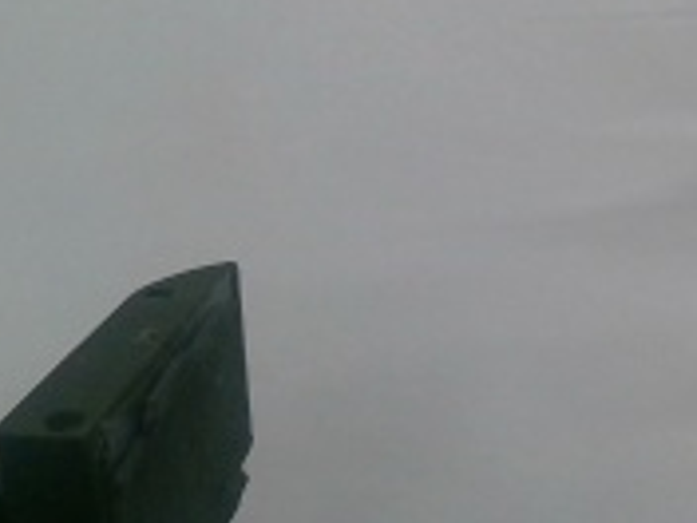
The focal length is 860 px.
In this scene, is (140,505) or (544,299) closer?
(140,505)

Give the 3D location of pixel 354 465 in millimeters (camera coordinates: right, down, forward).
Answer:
(2, 41, 172)

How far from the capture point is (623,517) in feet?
0.537

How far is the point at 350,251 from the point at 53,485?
0.481ft

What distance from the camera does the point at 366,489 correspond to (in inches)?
6.63

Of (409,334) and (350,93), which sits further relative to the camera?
(350,93)

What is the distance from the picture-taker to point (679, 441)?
175 millimetres

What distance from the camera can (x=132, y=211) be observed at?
21.9 cm

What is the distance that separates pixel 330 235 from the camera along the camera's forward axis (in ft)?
0.706

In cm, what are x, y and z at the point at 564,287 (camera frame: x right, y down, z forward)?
(5.3, 0.6, 20.5)

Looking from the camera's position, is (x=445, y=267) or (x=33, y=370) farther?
(x=445, y=267)

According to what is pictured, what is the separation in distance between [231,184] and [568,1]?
14.2 cm

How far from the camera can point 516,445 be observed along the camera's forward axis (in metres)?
0.175

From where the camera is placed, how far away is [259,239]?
0.213m

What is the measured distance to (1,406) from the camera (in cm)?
18.1

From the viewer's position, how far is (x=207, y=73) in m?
0.259

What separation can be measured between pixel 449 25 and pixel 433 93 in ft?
0.120

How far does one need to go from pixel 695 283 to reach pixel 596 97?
0.076 meters

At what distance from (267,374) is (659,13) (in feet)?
0.644

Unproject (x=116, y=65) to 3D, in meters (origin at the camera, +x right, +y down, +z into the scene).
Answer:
(-0.065, -0.056, 0.260)

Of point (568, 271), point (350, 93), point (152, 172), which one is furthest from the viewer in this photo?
point (350, 93)

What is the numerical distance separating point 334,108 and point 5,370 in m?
0.113

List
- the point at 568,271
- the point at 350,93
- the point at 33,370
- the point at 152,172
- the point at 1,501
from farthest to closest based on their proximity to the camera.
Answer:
the point at 350,93 → the point at 152,172 → the point at 568,271 → the point at 33,370 → the point at 1,501
